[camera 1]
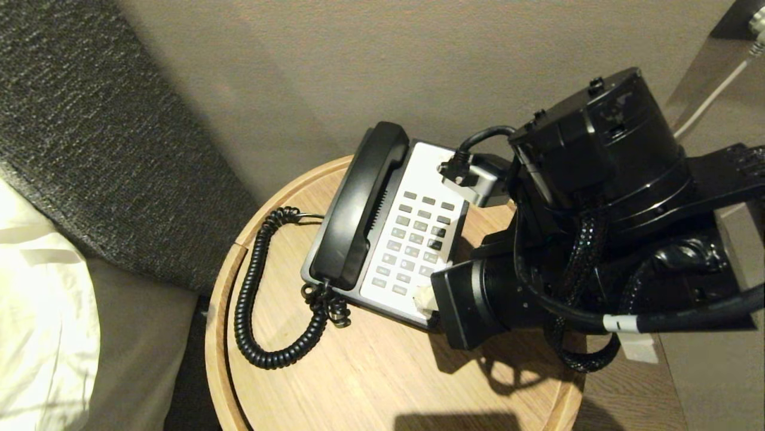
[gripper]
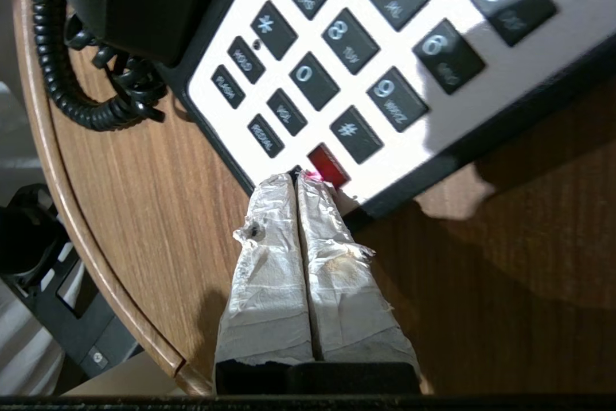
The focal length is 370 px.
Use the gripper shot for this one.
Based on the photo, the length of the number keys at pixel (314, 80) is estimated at 1.4 cm.
